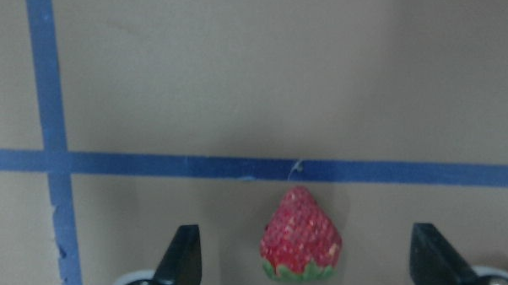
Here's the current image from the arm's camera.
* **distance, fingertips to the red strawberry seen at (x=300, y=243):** 15 mm.
